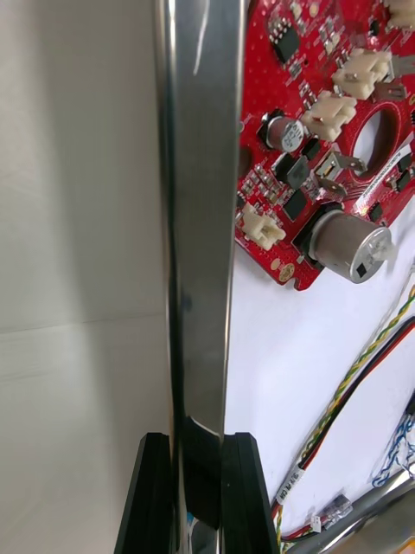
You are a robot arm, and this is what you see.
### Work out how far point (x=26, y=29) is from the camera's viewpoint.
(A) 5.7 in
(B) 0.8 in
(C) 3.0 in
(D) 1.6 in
(C) 3.0 in

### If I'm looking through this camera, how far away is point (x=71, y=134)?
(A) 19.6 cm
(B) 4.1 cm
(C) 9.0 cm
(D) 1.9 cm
(C) 9.0 cm

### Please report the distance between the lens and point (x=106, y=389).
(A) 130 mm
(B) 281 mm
(A) 130 mm

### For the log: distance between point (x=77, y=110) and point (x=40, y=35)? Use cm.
1.7 cm.

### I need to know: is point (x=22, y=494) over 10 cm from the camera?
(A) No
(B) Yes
(B) Yes

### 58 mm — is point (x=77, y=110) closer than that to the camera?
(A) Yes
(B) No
(B) No

